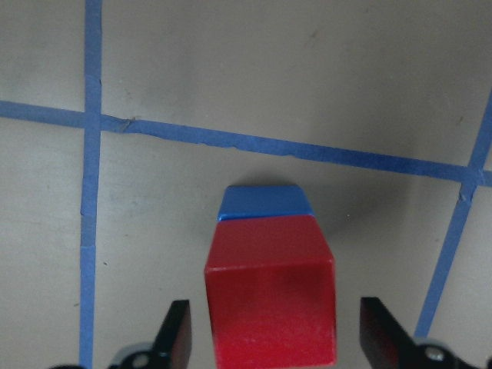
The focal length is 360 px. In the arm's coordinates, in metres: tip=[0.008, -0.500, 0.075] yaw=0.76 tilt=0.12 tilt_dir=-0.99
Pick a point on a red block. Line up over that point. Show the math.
Red block: at (270, 267)
Going straight down, the gripper lands at: (274, 315)
Error right in the image ≈ -0.001 m
Error up in the image ≈ 0.030 m
Image right, in the arm's axes = (cos(yaw), sin(yaw)) = (cos(0.76), sin(0.76)) = (0.725, 0.689)
Image up, in the arm's axes = (-sin(yaw), cos(yaw)) = (-0.689, 0.725)
Move = error right · image right + error up · image up = -0.001 · (0.725, 0.689) + 0.030 · (-0.689, 0.725) = (-0.021, 0.021) m
Goal = tip + move = (0.008, -0.500) + (-0.021, 0.021) = (-0.013, -0.479) m
Distance to move = √((-0.021)² + 0.021²) = 0.030 m
Lined up before the move (within 0.02 m)? 0.030 ≥ 0.02, so no
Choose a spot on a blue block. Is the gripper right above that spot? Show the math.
Blue block: at (244, 201)
Going straight down, the gripper lands at: (274, 315)
Error right in the image ≈ -0.014 m
Error up in the image ≈ 0.041 m
Image right, in the arm's axes = (cos(yaw), sin(yaw)) = (cos(0.76), sin(0.76)) = (0.725, 0.689)
Image up, in the arm's axes = (-sin(yaw), cos(yaw)) = (-0.689, 0.725)
Move = error right · image right + error up · image up = -0.014 · (0.725, 0.689) + 0.041 · (-0.689, 0.725) = (-0.038, 0.020) m
Goal = tip + move = (0.008, -0.500) + (-0.038, 0.020) = (-0.030, -0.480) m
Distance to move = √((-0.038)² + 0.020²) = 0.043 m
Lined up (within 0.02 m)? 0.043 ≥ 0.02, so no
